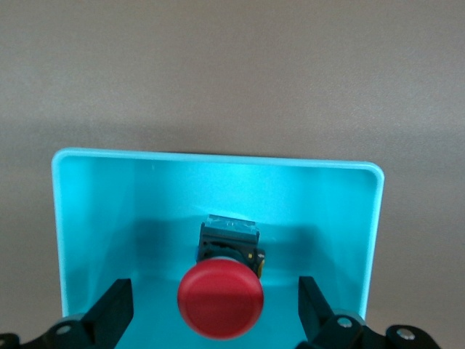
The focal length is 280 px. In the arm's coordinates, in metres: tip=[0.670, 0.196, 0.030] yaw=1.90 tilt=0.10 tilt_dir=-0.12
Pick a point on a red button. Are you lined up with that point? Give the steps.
Red button: at (220, 299)
Spot straight below the gripper: (217, 284)
Gap right in the picture ≈ 0.006 m
Gap up in the picture ≈ 0.015 m, after correcting for the viewing angle (in raw pixels, the point is below the landing spot)
Picture right, in the arm's axes = (cos(yaw), sin(yaw)) = (cos(1.90), sin(1.90)) = (-0.323, 0.946)
Picture up, in the arm's axes = (-sin(yaw), cos(yaw)) = (-0.946, -0.323)
Move = gap right × picture right + gap up × picture up = 0.006 × (-0.323, 0.946) + 0.015 × (-0.946, -0.323) = (-0.016, 0.001) m
Goal = tip + move = (0.670, 0.196) + (-0.016, 0.001) = (0.654, 0.197) m
Length of the move = √((-0.016)² + 0.001²) = 0.016 m
Lined up (within 0.02 m)? 0.016 < 0.02, so yes
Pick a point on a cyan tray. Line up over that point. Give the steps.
Cyan tray: at (94, 218)
Spot straight below the gripper: (217, 284)
Gap right in the picture ≈ -0.064 m
Gap up in the picture ≈ 0.043 m
Picture right, in the arm's axes = (cos(yaw), sin(yaw)) = (cos(1.90), sin(1.90)) = (-0.323, 0.946)
Picture up, in the arm's axes = (-sin(yaw), cos(yaw)) = (-0.946, -0.323)
Move = gap right × picture right + gap up × picture up = -0.064 × (-0.323, 0.946) + 0.043 × (-0.946, -0.323) = (-0.020, -0.074) m
Goal = tip + move = (0.670, 0.196) + (-0.020, -0.074) = (0.650, 0.122) m
Length of the move = √((-0.020)² + (-0.074)²) = 0.077 m
Lined up before the move (within 0.02 m)? 0.077 ≥ 0.02, so no
